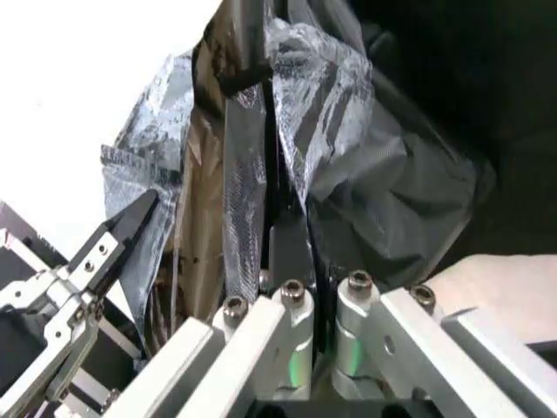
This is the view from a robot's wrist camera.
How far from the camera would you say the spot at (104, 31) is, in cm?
36.4 centimetres
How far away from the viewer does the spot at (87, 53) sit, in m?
0.388 metres
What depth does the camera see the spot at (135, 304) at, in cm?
17.4 centimetres
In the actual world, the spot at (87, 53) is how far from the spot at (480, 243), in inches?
20.7 inches
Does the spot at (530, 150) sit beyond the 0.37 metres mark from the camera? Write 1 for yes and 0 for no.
0
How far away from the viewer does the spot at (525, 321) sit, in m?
0.378 metres
